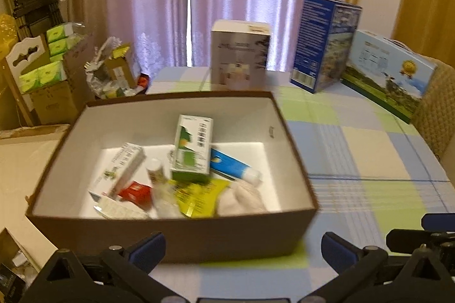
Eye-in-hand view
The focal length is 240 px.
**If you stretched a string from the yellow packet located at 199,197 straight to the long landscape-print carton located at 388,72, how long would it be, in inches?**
24.9 in

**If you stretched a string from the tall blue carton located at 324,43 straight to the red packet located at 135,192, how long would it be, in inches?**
21.5 in

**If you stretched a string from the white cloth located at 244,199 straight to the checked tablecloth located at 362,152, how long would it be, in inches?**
13.1 in

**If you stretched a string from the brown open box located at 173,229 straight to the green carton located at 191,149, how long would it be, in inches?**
6.4 in

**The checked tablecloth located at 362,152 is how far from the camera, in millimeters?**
480 mm

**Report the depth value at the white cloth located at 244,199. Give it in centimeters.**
29.1 cm

